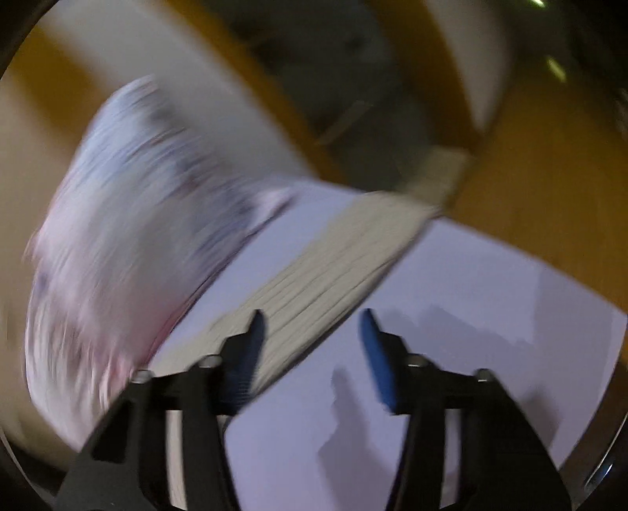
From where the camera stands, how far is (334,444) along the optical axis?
0.496 ft

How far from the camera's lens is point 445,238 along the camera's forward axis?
0.19 m

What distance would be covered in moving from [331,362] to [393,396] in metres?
0.13

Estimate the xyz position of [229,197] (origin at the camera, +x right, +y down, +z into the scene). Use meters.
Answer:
(-0.110, -0.085, 0.316)

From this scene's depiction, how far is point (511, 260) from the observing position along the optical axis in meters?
0.15

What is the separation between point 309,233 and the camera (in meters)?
0.28

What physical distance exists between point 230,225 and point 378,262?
0.691 feet

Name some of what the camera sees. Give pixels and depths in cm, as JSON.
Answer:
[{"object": "bedsheet", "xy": [491, 314], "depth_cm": 14.1}]

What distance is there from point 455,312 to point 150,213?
345 millimetres

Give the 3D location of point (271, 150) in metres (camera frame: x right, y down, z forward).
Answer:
(-0.084, -0.239, 0.497)

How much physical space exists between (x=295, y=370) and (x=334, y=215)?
0.568ft

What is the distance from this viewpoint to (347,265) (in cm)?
23.1

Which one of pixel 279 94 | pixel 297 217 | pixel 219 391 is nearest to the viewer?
pixel 219 391

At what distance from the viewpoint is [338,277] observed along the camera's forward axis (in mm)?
230

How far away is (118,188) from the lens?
228mm

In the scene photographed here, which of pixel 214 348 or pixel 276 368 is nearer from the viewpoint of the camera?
pixel 276 368

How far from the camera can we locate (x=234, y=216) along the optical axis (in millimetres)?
322

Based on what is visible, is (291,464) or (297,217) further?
(297,217)
